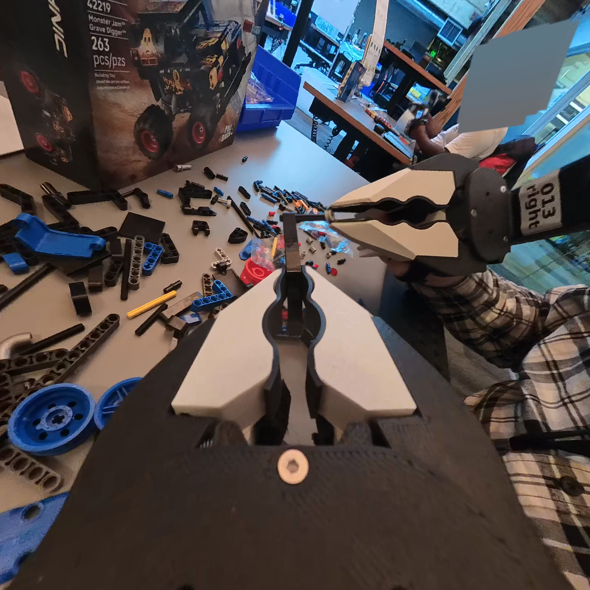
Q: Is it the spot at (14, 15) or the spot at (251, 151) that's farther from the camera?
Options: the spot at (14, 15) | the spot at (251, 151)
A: the spot at (251, 151)
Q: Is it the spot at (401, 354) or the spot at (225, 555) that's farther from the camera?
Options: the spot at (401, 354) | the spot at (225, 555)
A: the spot at (401, 354)
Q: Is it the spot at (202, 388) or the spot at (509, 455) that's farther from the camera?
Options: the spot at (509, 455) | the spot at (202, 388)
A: the spot at (509, 455)
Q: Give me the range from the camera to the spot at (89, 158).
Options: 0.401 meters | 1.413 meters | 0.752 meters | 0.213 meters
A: 0.213 meters
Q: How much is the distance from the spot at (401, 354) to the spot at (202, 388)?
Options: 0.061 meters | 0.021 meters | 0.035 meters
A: 0.061 meters
